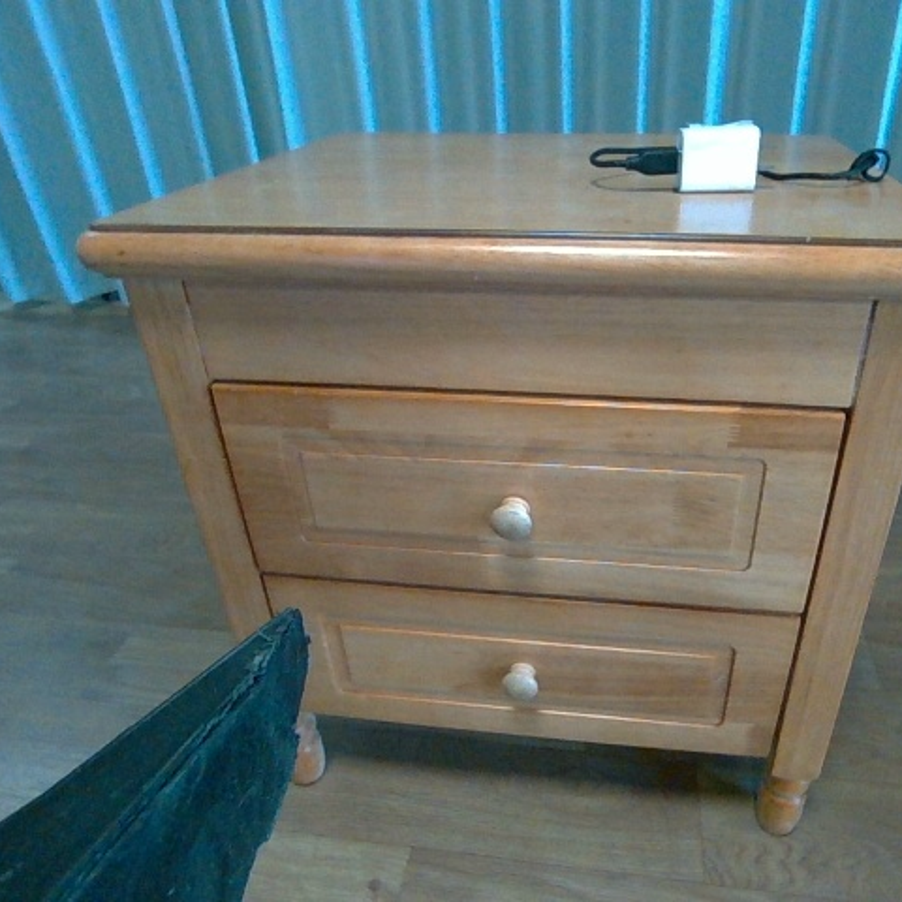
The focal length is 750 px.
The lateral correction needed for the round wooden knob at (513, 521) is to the left.
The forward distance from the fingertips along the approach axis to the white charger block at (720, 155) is 16 in.
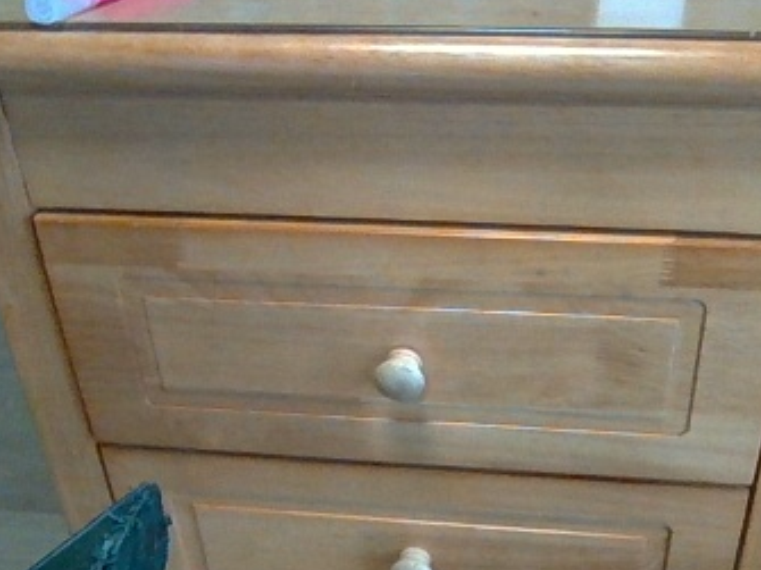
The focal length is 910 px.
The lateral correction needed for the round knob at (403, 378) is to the left.
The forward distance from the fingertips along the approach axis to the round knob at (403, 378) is 12 in.
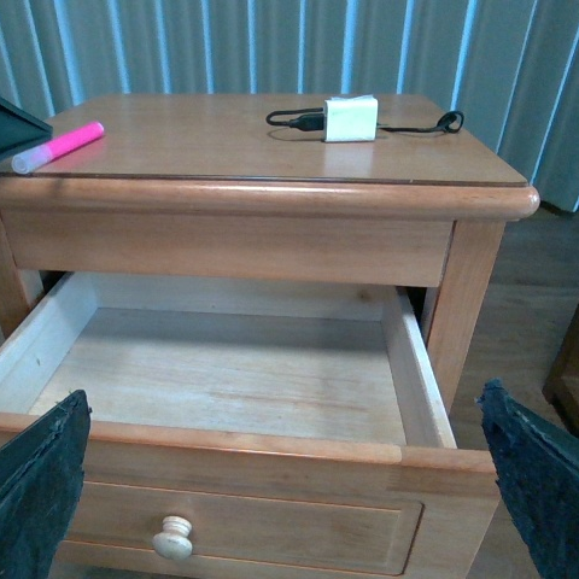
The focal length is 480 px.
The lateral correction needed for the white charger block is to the right.
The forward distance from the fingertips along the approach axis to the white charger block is 16 in.
